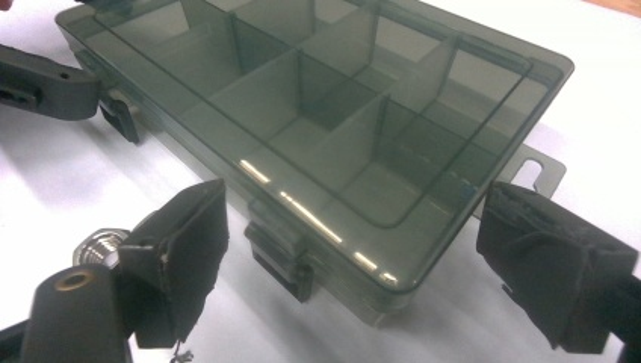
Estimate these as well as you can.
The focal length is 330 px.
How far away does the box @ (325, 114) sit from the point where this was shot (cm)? 16.5
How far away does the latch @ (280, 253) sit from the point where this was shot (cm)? 10.4
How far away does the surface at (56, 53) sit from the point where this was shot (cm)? 21.6
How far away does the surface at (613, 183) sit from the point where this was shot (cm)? 15.5
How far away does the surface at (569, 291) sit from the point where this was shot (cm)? 6.3
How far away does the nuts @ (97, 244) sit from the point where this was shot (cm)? 12.8
